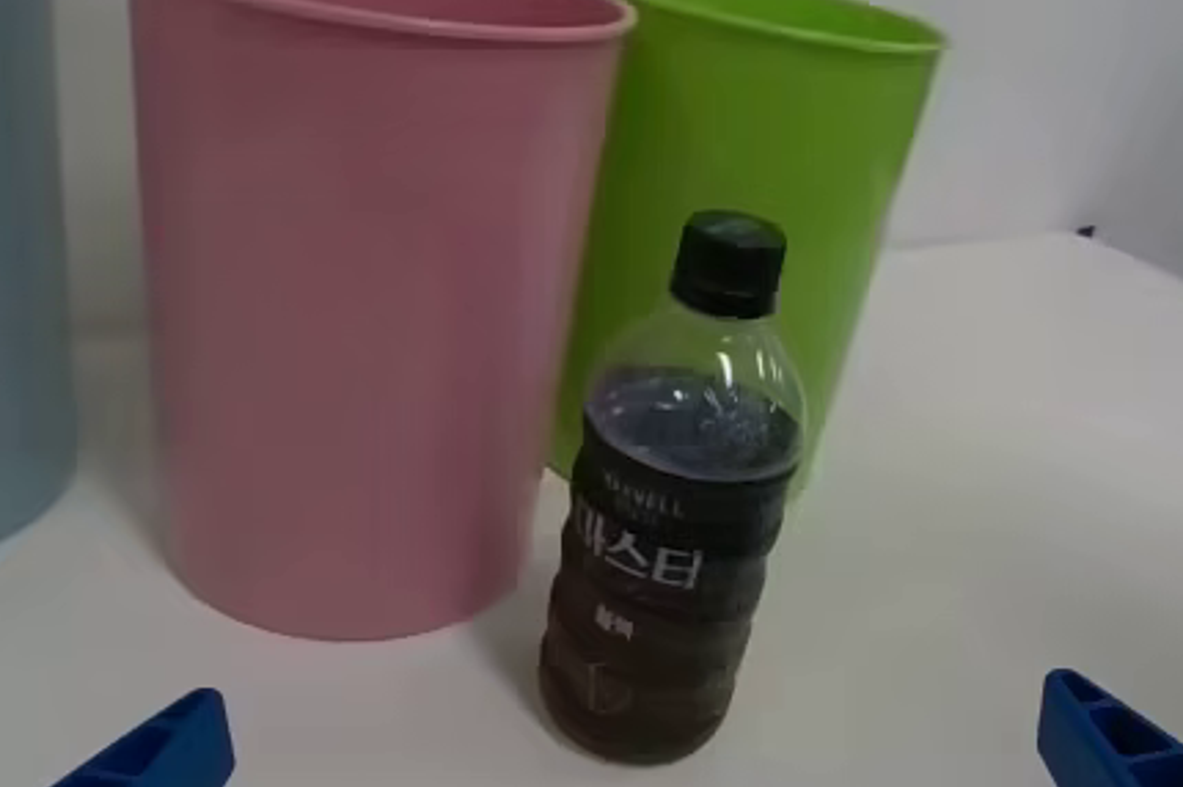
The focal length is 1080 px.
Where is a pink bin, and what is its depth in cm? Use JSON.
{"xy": [350, 268], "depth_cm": 32.1}
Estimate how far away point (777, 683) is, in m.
0.414
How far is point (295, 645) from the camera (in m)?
0.388
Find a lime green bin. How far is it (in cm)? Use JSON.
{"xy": [766, 127], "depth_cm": 41.3}
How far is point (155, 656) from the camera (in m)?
0.370
